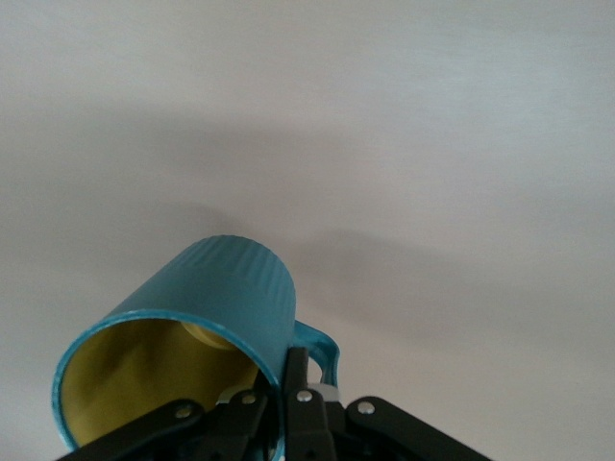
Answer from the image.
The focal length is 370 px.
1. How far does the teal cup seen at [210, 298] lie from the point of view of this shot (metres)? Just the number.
0.130
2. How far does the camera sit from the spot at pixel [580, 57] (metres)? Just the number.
0.247
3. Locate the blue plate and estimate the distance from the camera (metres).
not in view
